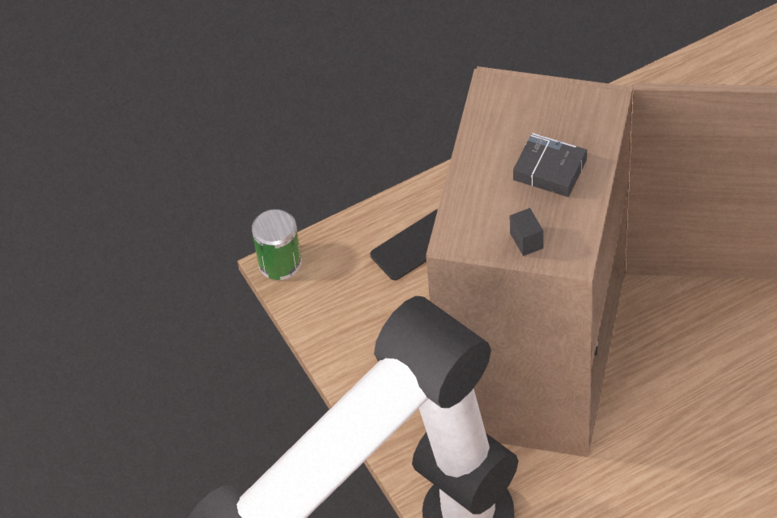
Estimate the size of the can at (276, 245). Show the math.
True size ≈ 12.4 cm
Edge pixels: (271, 209), (282, 279)
Apparent size = √((282 - 271)² + (279 - 209)²) = 71 px
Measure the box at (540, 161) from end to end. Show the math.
True size ≈ 9.3 cm
Edge pixels: (520, 155), (579, 173)
Apparent size = √((579 - 520)² + (173 - 155)²) = 62 px
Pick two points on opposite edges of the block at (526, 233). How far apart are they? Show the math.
True size ≈ 6.0 cm
Edge pixels: (517, 213), (535, 250)
Apparent size = √((535 - 517)² + (250 - 213)²) = 41 px
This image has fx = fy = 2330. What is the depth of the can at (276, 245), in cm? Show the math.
Distance = focal length × true size / apparent size = 2330 × 12.4 / 71 = 406.9 cm
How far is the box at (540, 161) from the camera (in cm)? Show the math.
Distance = focal length × true size / apparent size = 2330 × 9.3 / 62 = 349.5 cm
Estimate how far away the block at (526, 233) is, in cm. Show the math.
Distance = focal length × true size / apparent size = 2330 × 6.0 / 41 = 341.0 cm
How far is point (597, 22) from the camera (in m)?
5.327
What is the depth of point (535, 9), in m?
5.361
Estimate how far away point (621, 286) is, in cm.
388.7
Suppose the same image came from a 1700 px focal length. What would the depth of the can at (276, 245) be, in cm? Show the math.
Distance = focal length × true size / apparent size = 1700 × 12.4 / 71 = 296.9 cm
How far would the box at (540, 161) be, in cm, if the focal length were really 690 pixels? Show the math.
Distance = focal length × true size / apparent size = 690 × 9.3 / 62 = 103.5 cm
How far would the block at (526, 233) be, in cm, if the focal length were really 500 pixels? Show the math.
Distance = focal length × true size / apparent size = 500 × 6.0 / 41 = 73.2 cm
